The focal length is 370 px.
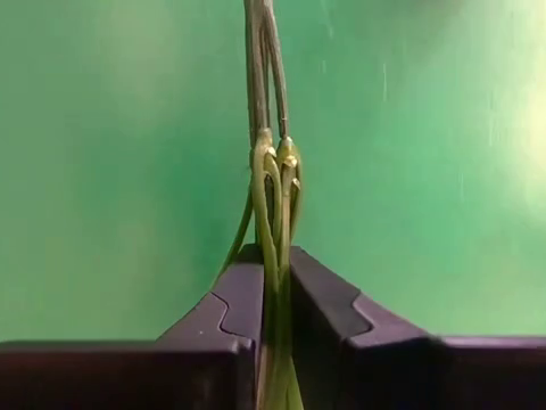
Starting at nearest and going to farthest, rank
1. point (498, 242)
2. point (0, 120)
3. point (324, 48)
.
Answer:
1. point (0, 120)
2. point (324, 48)
3. point (498, 242)

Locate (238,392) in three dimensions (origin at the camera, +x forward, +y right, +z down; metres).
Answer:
(0.037, -0.004, 0.019)

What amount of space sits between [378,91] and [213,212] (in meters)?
0.111

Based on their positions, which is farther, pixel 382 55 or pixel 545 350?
pixel 382 55

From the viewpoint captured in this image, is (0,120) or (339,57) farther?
(339,57)

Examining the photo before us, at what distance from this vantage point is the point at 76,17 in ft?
0.526

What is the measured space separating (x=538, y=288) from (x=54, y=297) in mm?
301

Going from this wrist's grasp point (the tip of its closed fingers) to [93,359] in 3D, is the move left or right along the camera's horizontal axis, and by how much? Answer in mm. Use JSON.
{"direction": "left", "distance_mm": 18}

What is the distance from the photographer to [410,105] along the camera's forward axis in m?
0.213

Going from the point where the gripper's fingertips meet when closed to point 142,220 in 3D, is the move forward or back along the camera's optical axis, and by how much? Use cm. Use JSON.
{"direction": "forward", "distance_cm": 7.5}

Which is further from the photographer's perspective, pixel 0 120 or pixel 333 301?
pixel 0 120

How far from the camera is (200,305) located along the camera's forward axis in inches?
2.70

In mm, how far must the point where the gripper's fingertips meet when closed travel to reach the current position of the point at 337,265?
116

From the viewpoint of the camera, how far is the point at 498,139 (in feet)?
0.765

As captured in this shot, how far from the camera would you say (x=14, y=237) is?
16.9 centimetres

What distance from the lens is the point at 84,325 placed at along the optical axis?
18.6 cm

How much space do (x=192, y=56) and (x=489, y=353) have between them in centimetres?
17.6

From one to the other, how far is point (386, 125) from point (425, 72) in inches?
1.47

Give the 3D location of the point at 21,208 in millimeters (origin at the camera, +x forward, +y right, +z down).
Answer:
(168, -121, 2)

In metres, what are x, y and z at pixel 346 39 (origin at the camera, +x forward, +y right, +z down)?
(0.197, 0.038, -0.087)

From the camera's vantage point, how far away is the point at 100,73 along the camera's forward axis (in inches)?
6.59

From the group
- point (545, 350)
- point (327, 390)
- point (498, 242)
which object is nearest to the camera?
point (545, 350)

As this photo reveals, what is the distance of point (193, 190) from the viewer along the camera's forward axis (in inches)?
7.45

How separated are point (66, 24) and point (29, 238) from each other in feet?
0.335

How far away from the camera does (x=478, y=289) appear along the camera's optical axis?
0.249 meters

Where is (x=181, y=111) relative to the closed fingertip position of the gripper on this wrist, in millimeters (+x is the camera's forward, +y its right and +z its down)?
(71, -47, -64)

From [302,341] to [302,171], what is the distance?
128 millimetres
